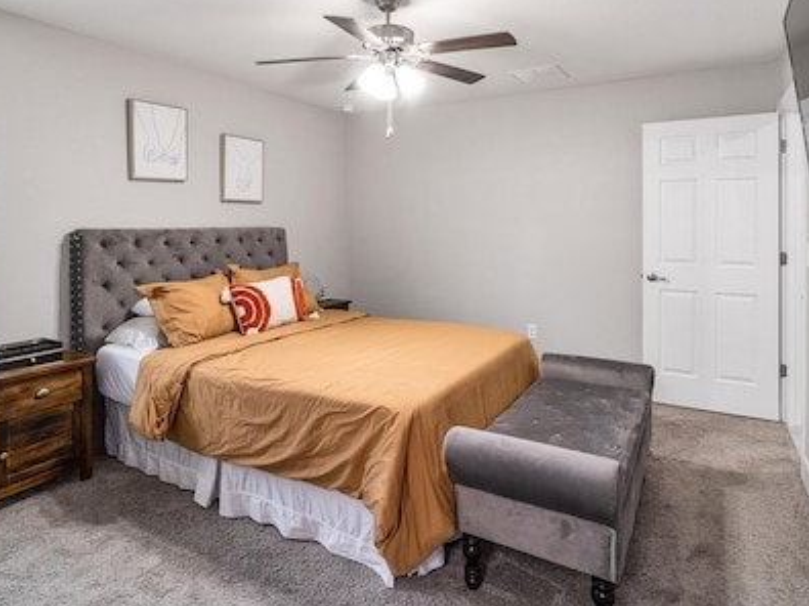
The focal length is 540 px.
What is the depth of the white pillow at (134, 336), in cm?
317.2
